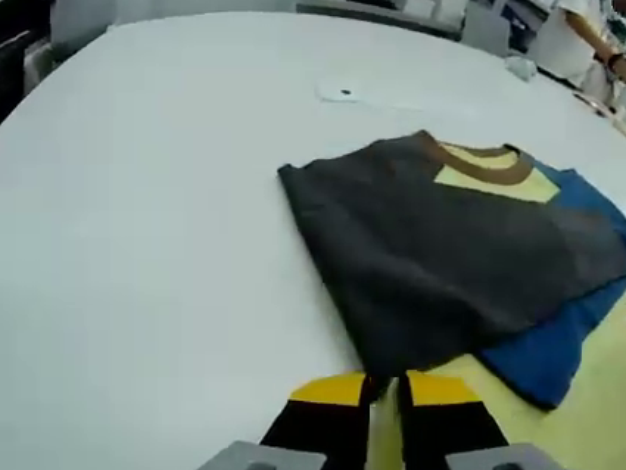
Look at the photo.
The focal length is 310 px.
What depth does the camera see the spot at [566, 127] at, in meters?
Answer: 0.441 meters.
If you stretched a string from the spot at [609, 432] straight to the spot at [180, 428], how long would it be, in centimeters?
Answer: 22.2 centimeters.
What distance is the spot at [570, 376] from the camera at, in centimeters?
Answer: 11.3 centimeters.
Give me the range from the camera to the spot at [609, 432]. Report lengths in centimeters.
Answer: 8.8 centimeters.
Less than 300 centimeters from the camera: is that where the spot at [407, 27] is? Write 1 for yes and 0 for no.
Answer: 1
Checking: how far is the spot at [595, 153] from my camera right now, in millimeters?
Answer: 388 millimeters.
